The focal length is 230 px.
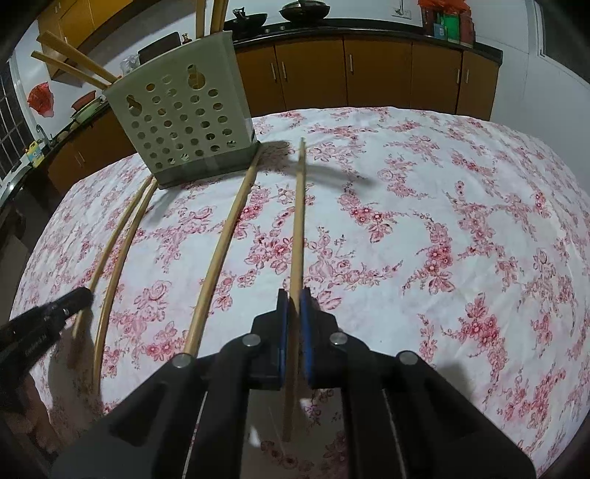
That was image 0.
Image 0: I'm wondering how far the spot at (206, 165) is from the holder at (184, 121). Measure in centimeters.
5.5
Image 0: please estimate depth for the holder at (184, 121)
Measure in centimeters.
17.3
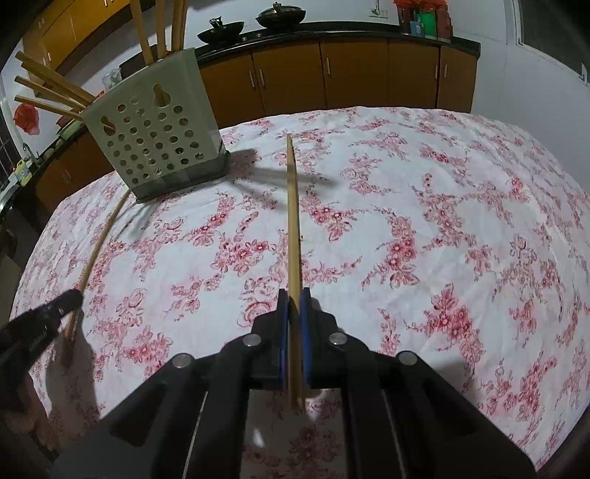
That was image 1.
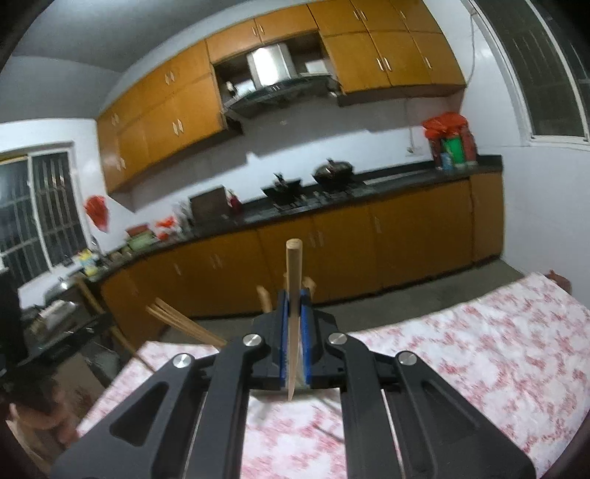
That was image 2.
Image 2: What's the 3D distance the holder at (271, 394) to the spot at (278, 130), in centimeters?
190.8
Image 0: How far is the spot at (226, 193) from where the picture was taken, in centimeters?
20.3
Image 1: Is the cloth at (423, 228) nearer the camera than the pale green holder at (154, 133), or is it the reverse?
cloth
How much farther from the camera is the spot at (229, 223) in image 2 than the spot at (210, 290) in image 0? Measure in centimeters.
150.5
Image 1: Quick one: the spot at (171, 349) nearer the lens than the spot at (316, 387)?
Nope
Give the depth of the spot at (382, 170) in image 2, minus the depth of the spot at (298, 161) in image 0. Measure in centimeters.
154.4
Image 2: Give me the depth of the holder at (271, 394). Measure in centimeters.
34.8
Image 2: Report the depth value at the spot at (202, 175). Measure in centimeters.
200.5
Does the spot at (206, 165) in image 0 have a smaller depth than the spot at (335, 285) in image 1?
Nope
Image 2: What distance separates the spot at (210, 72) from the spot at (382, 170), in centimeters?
165.6
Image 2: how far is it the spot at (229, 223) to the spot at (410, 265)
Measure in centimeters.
135.3
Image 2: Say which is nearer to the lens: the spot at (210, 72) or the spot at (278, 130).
spot at (210, 72)
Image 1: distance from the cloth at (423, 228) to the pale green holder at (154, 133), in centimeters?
25.2
